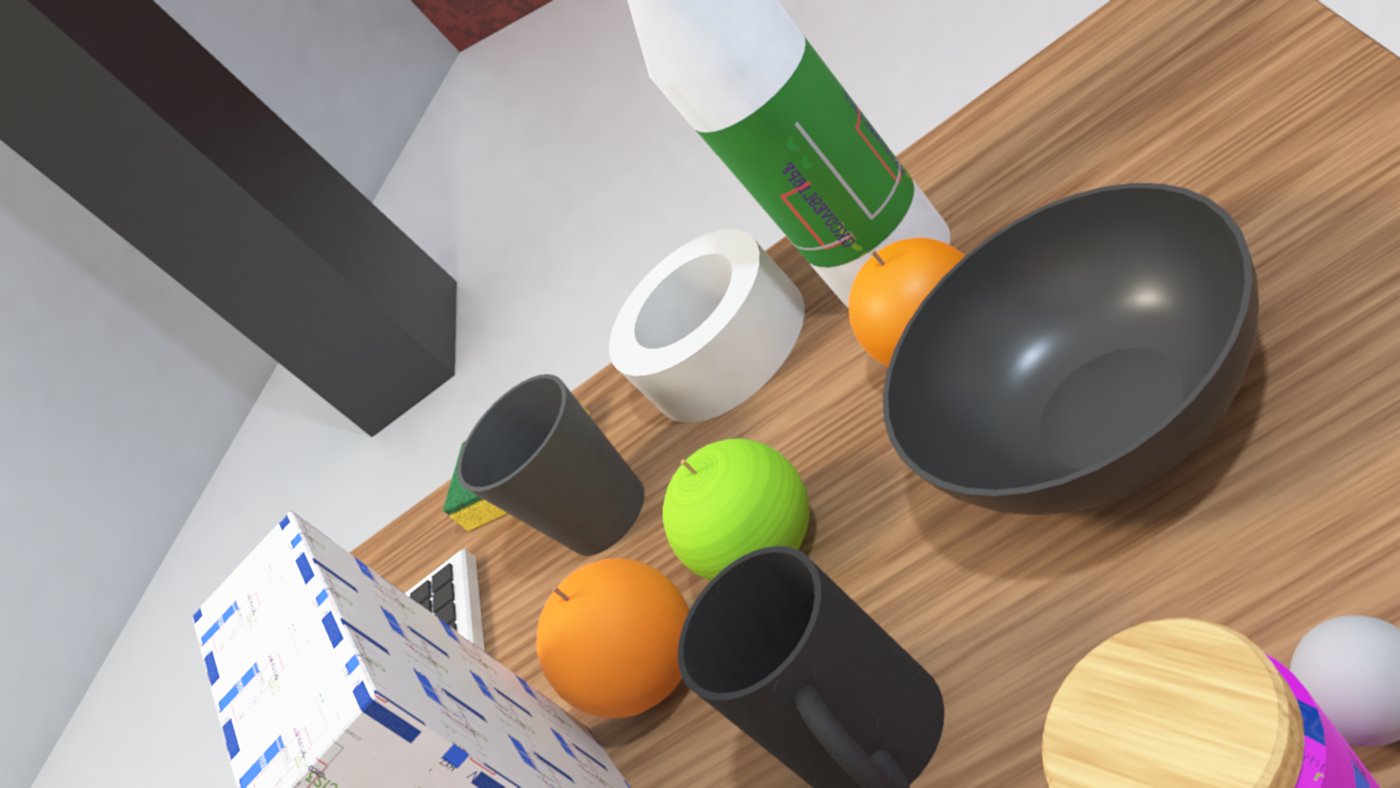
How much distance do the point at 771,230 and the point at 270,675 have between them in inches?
73.60

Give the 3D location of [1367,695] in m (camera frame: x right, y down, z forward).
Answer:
(0.212, 0.096, 0.434)

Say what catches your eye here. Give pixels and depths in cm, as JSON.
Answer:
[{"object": "mug", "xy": [814, 676], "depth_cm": 52.6}, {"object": "bowl", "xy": [1076, 351], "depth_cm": 65.8}]

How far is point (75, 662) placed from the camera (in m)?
2.91

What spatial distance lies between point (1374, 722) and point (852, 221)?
1.284 ft

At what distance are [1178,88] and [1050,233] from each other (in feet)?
0.51

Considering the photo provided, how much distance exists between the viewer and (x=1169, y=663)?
384 mm

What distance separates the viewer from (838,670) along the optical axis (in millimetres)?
532

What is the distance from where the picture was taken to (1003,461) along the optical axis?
2.087 feet

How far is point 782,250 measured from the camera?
0.90 meters

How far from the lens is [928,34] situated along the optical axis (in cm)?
241.5

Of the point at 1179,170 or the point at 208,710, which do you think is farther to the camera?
the point at 208,710

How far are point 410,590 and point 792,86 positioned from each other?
0.42 meters

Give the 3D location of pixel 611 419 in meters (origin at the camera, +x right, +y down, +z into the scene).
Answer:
(-0.058, 0.017, 0.898)

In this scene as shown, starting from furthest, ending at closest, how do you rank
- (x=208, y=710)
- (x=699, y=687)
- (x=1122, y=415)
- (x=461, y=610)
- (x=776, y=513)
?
(x=208, y=710) → (x=461, y=610) → (x=776, y=513) → (x=1122, y=415) → (x=699, y=687)

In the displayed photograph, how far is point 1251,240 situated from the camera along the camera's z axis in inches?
25.20

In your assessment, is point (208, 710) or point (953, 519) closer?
point (953, 519)

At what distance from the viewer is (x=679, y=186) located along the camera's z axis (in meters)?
2.65
